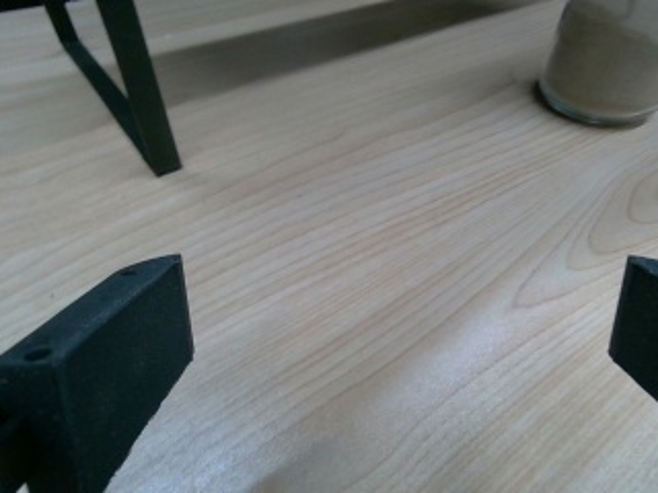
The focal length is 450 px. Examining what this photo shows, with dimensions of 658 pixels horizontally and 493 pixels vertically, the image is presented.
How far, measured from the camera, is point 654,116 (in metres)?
0.200

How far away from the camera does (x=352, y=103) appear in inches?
8.40

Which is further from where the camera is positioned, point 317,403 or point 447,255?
point 447,255

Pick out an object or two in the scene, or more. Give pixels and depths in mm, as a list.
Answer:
- beige jar (619, 58): 175 mm

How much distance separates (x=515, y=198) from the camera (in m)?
0.162

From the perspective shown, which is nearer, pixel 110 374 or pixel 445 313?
pixel 110 374

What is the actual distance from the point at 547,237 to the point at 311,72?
15.1 centimetres

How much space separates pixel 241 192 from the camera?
17.0cm

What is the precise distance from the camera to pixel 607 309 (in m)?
0.127

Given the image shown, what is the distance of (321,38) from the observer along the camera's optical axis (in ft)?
0.888

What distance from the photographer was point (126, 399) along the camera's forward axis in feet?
0.224

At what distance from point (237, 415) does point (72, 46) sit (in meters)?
0.253

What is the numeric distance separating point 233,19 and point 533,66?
191 mm

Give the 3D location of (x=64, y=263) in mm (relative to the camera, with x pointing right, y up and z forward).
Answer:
(-84, -6, 147)

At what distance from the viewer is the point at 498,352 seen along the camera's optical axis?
11.8 centimetres

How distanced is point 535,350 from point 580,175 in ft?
0.291

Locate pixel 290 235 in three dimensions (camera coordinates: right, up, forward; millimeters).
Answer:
(-13, 4, 153)

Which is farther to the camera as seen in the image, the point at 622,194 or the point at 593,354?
the point at 622,194
